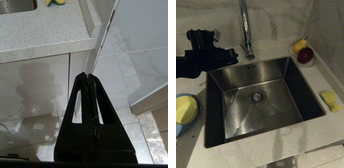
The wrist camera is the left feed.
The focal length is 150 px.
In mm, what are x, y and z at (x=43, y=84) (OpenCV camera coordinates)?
(-144, 3, 529)

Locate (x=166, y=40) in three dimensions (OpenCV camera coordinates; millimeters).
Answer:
(191, -101, 365)

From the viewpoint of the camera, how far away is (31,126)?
96.4 cm

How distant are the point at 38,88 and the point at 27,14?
0.945 feet

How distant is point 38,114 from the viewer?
37.18 inches

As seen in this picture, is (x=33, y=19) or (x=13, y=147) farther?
(x=13, y=147)

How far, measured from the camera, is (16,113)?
82.0 cm

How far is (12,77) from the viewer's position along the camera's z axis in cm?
43.2

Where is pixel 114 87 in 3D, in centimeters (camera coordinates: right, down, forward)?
(12.2, 1.6, 63.0)

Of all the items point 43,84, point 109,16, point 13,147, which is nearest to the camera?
point 109,16

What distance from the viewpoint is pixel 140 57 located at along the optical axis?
42.0 cm

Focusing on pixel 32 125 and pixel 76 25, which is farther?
pixel 32 125

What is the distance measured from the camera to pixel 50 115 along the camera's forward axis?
0.993m

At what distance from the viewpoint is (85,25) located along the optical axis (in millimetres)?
328

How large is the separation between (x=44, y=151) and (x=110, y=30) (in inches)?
35.03

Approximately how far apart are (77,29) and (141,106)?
0.746 m

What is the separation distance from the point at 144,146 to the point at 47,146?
617 millimetres

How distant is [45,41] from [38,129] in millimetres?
796

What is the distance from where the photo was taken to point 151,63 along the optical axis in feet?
1.558

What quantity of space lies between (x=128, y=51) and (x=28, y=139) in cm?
85.4

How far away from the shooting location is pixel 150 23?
0.289 meters

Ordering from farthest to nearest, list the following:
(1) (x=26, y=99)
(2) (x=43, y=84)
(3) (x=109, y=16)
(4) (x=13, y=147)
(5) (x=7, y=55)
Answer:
(4) (x=13, y=147), (1) (x=26, y=99), (2) (x=43, y=84), (5) (x=7, y=55), (3) (x=109, y=16)
